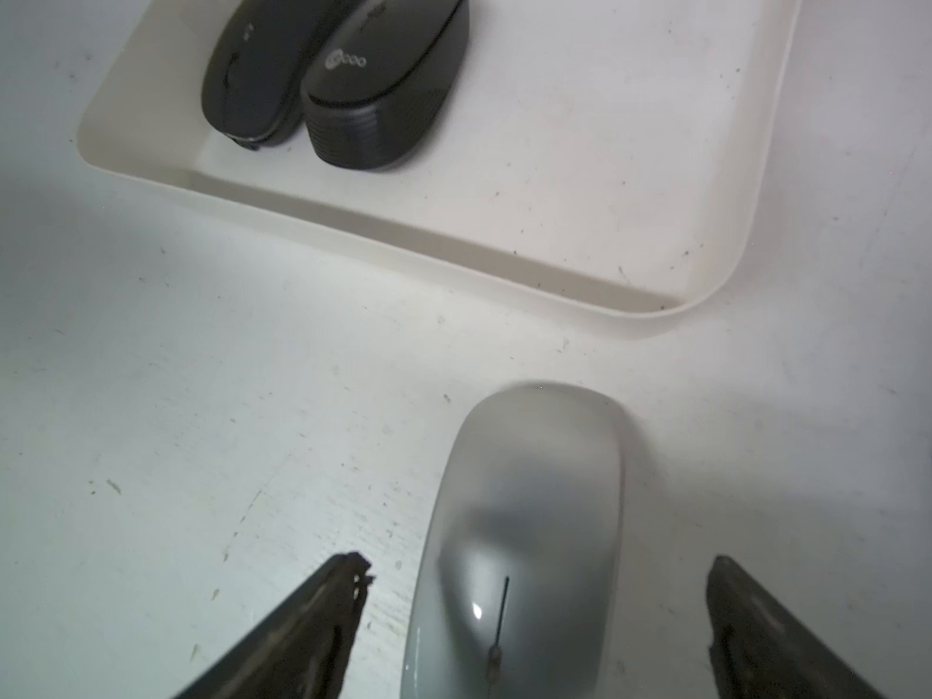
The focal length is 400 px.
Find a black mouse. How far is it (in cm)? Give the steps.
Position in the image: (382, 72)
Edge pixels: (302, 84), (451, 84)
Apparent size = 451 - 302 = 149 px
Actual size ~ 6.3 cm
Distance from the camera = focal length * actual size / apparent size = 400 * 6.3 / 149 = 16.9 cm
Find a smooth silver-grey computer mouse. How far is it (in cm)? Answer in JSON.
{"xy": [512, 605], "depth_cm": 10.4}
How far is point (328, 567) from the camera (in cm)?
8.8
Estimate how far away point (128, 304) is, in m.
0.193
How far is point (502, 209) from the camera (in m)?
0.166
